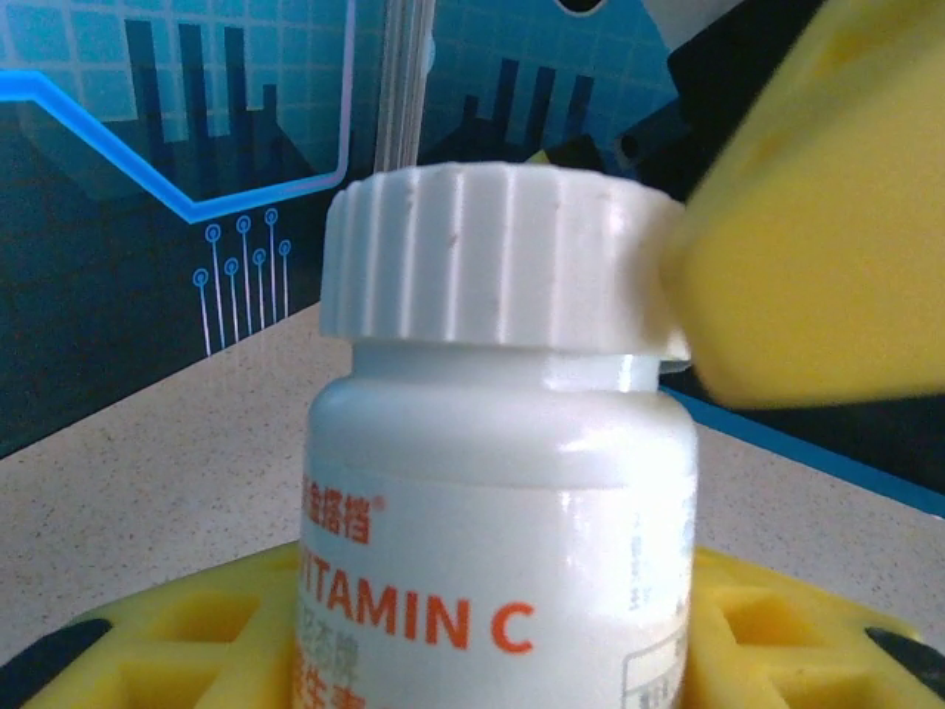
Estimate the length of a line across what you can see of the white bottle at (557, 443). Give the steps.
True size: about 3.7 cm
Edge pixels: (309, 431), (694, 451)
Size in pixels = sqrt((694 - 309)^2 + (451 - 431)^2) = 386 px
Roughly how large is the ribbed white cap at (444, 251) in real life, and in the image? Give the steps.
True size: about 3.2 cm
Edge pixels: (326, 245), (656, 264)
Size in pixels = sqrt((656 - 326)^2 + (264 - 245)^2) = 331 px
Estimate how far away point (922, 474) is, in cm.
59.0
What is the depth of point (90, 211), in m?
0.421
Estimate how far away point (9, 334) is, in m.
0.400
